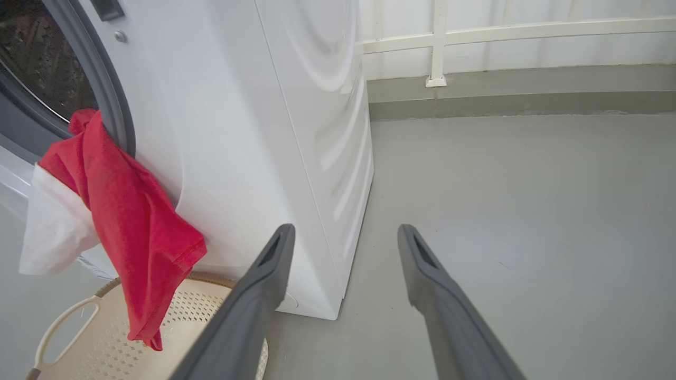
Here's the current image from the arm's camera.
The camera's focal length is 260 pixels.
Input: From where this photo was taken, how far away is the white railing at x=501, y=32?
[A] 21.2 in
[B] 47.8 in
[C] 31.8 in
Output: [C]
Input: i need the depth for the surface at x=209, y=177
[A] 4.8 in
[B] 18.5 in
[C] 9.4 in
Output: [C]
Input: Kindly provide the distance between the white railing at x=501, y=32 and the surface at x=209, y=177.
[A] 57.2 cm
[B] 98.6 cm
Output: [B]
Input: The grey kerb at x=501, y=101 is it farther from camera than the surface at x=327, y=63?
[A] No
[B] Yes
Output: [B]
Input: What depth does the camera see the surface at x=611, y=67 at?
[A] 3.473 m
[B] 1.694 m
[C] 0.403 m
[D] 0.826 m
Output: [D]
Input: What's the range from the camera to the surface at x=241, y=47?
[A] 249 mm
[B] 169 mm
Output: [B]
